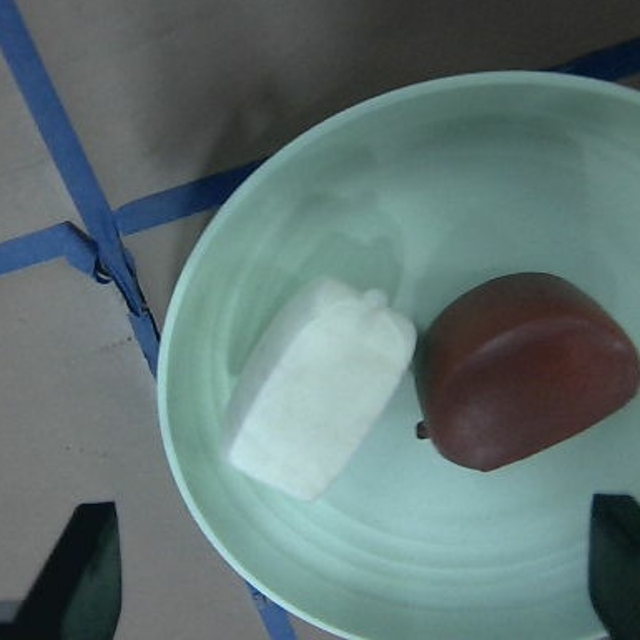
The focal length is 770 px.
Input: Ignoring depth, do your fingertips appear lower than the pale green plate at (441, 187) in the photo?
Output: Yes.
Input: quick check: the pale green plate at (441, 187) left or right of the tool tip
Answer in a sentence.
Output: The side of the gripper that the pale green plate is on is the right.
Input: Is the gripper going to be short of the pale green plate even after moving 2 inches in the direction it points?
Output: yes
